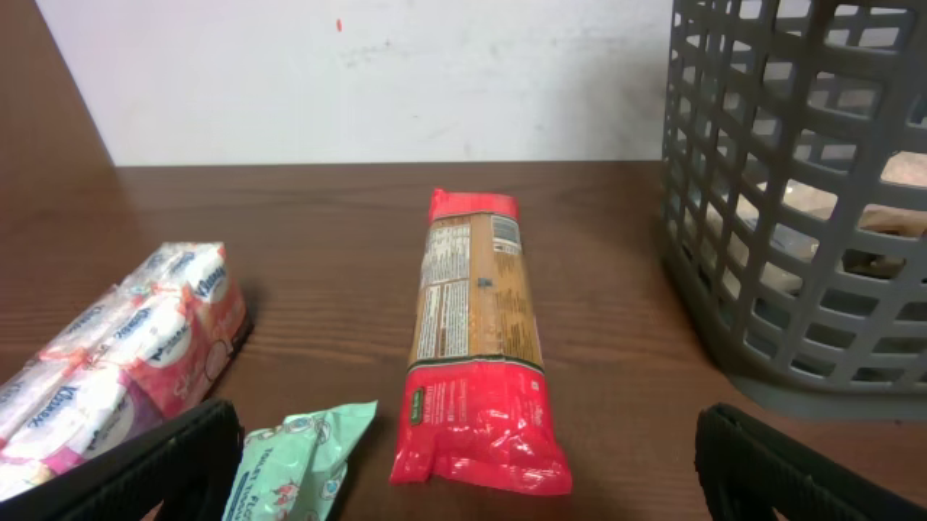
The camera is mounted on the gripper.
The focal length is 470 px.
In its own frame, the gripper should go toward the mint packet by 7.9 cm left and 10.5 cm down.
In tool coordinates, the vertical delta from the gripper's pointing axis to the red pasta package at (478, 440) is 11.9 cm down.
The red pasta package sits 24.4 cm from the camera.
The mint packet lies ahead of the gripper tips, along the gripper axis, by 8.3 cm.
